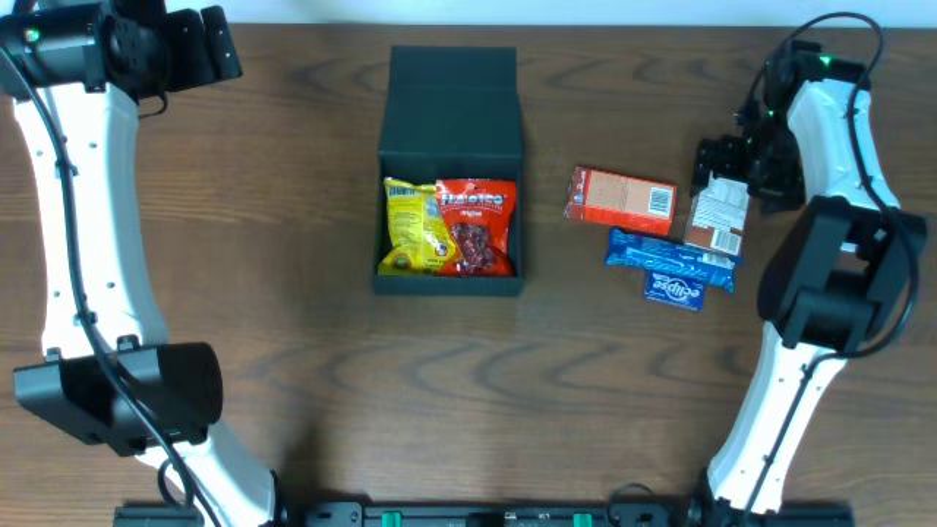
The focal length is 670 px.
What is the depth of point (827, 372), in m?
0.60
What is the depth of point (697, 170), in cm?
87.6
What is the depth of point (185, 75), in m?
0.62
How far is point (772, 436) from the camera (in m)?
0.64
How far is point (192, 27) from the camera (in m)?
0.61
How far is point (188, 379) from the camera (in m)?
0.46
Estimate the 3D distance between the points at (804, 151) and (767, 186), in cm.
18.5
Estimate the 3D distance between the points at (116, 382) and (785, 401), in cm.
56.5
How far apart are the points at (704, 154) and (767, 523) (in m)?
0.46
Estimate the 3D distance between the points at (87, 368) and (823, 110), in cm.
67.6
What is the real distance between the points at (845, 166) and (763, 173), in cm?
23.4
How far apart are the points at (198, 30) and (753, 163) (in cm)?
63.6
